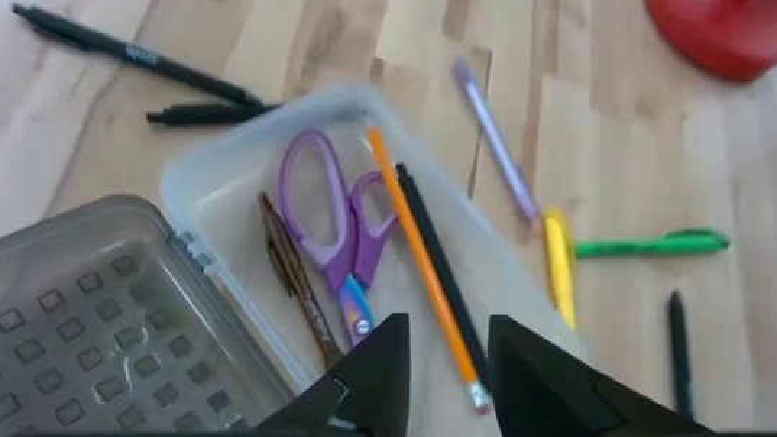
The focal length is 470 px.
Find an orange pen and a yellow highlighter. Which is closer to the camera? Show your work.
Orange pen: pixel (427, 271), depth ~ 27.3 cm
Yellow highlighter: pixel (559, 242), depth ~ 30.8 cm
Compare the depths: 27.3 < 30.8
Closer: orange pen
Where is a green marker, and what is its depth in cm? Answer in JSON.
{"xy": [688, 240], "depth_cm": 33.9}
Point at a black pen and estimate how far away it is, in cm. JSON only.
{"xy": [54, 28], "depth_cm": 26.5}
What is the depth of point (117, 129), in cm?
26.0
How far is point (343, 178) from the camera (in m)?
0.284
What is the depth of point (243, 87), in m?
0.292
